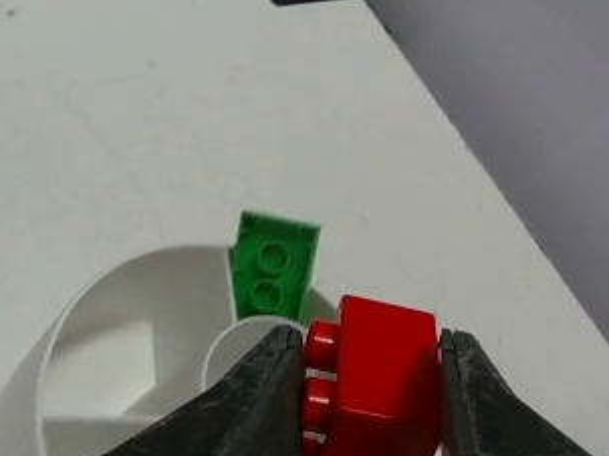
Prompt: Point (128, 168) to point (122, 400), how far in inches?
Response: 5.6 in.

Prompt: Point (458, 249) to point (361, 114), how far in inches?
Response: 4.9 in.

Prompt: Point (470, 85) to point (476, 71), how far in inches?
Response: 0.6 in.

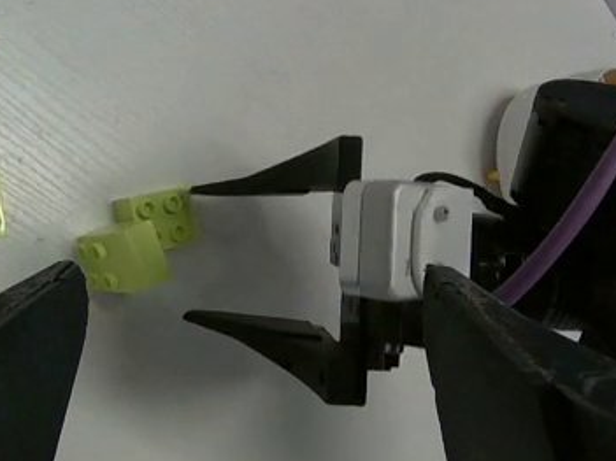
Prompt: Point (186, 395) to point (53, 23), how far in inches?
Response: 8.6 in.

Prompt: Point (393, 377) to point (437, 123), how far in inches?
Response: 8.1 in.

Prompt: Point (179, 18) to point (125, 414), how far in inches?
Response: 9.0 in.

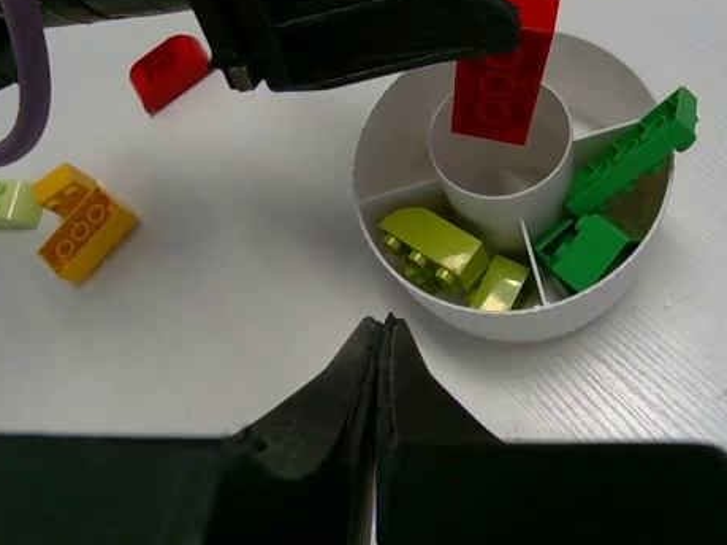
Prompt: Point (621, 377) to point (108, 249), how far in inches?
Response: 13.9 in.

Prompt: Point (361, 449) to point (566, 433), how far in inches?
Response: 11.1 in.

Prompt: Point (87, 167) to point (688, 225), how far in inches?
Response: 17.0 in.

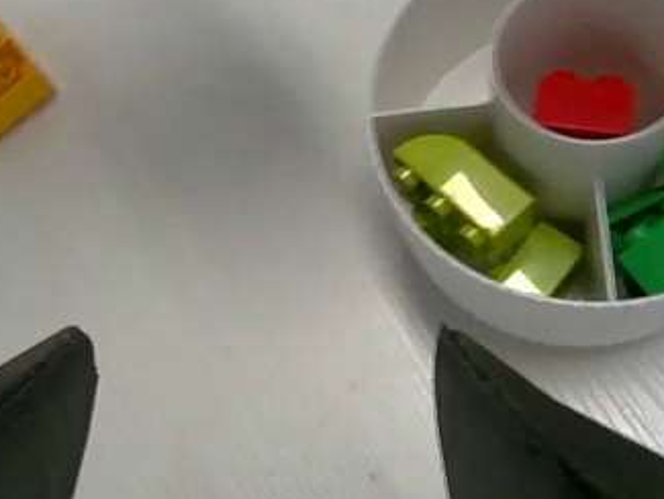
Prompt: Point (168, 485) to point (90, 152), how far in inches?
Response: 7.0 in.

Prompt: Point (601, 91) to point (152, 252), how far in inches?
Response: 8.7 in.

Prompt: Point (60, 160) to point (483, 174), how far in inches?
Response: 9.7 in.

